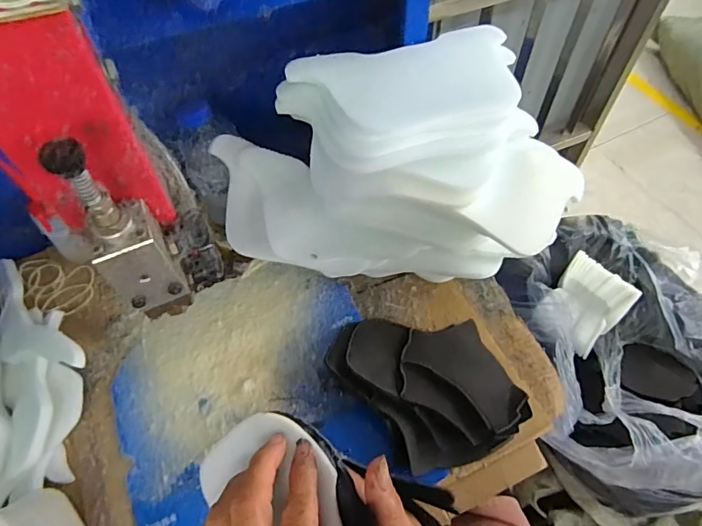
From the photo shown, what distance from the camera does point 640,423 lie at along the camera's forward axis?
0.67 metres

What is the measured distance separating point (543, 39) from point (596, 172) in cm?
92.6

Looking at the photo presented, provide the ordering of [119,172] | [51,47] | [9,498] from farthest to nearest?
[9,498], [119,172], [51,47]

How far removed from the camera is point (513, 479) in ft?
1.63

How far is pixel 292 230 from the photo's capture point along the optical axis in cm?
57.4

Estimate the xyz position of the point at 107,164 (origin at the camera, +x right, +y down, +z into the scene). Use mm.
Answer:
(-130, -53, 254)

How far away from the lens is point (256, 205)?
22.71 inches

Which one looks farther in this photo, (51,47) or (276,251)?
(276,251)

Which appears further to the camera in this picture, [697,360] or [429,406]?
[697,360]

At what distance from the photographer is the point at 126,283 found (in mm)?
286

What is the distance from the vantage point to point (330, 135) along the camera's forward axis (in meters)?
0.48

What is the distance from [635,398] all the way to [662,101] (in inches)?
55.57

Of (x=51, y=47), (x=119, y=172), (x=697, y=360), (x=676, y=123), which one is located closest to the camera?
(x=51, y=47)

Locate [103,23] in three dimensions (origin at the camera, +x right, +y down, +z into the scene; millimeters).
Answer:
(-192, -186, 369)

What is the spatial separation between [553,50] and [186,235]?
2.670ft

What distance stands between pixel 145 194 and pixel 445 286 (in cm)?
41.3

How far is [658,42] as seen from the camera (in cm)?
186.8

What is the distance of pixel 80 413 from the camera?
512mm

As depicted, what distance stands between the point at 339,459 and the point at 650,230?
1.55m

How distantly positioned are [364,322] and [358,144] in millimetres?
209

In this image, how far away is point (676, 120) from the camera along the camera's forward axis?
1.65m

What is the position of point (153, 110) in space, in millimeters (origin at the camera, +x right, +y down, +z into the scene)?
(-233, -181, 561)
